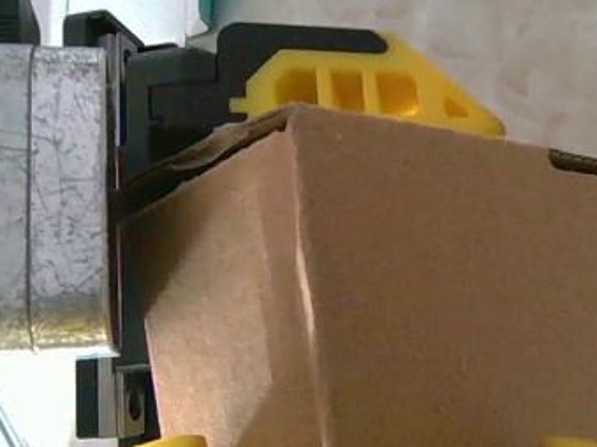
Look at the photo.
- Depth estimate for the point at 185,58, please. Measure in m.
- 0.159 metres.
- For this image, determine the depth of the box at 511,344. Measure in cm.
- 10.0 centimetres.
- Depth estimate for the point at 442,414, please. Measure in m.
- 0.089 metres.
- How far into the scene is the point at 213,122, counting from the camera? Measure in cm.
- 15.7 centimetres.
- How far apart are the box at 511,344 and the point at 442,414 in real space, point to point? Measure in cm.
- 1.8 centimetres.
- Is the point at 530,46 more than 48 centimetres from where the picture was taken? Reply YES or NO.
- NO.
